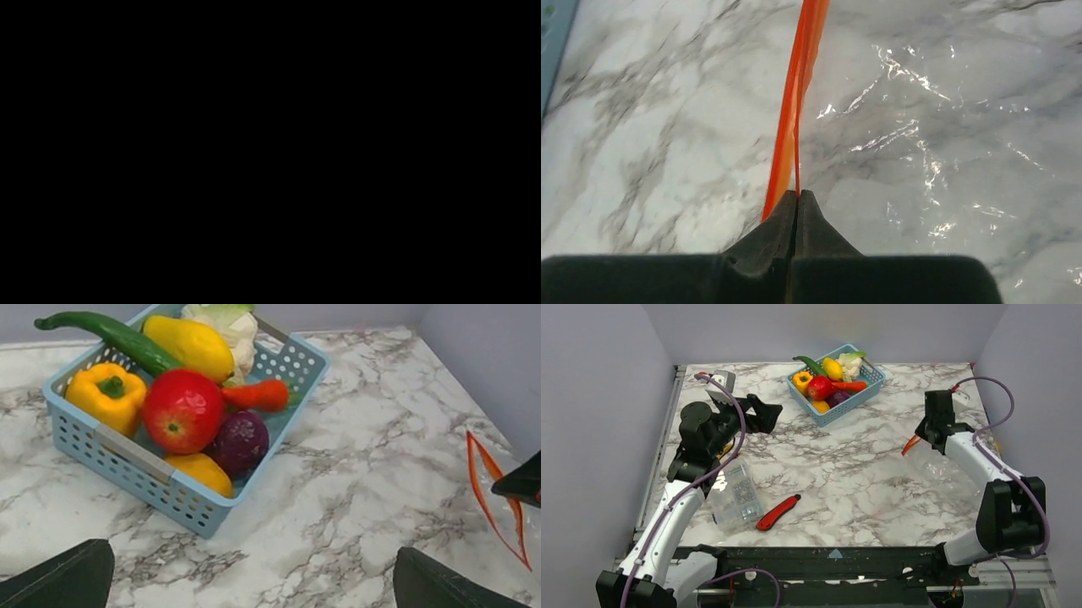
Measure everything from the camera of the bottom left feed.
gap fingertips the blue basket at (136,454): 31 cm
